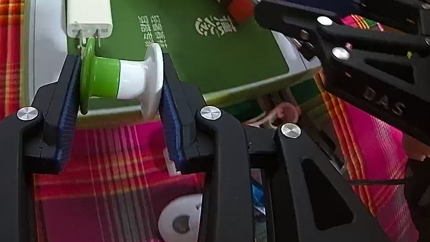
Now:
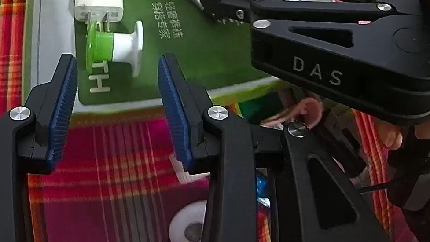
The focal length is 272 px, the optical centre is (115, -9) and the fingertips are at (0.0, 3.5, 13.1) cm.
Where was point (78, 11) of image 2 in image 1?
[70, 28]
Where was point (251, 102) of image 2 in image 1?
[231, 106]
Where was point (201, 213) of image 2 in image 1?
[189, 207]
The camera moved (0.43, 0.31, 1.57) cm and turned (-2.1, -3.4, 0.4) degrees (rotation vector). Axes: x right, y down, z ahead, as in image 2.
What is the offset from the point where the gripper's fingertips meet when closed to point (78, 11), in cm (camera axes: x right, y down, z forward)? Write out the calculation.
Same point in image 1: (70, 28)
Lens distortion: small
With the camera's turn undone = (70, 28) rotated by (2.1, 3.4, -0.4) degrees = (87, 18)
Disparity in x = 87 - 78 = 9 px, too small to triangulate
Estimated depth ≈ 18.0 cm
Right of the camera = (x - centre x) * depth / focal length = (78 - 115) * 18.0 / 272 = -2.4 cm
Down from the camera = (y - centre y) * depth / focal length = (11 - (-9)) * 18.0 / 272 = 1.3 cm
Offset = (right, down, depth) - fingertips = (-2.4, 1.3, 18.0) - (0.0, 3.5, 13.1) = (-2.4, -2.2, 4.9) cm
Is that point where the fingertips would close? no
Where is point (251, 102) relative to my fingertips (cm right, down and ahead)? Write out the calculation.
Same point in image 1: (231, 106)
Lens distortion: too large to triangulate
Estimated depth ≈ 15.7 cm
Right of the camera ≈ 9.3 cm
Down from the camera ≈ 7.5 cm
Offset = (right, down, depth) - fingertips = (9.3, 7.5, 15.7) - (0.0, 3.5, 13.1) = (9.3, 4.0, 2.6) cm
Is that point where the fingertips would close? no
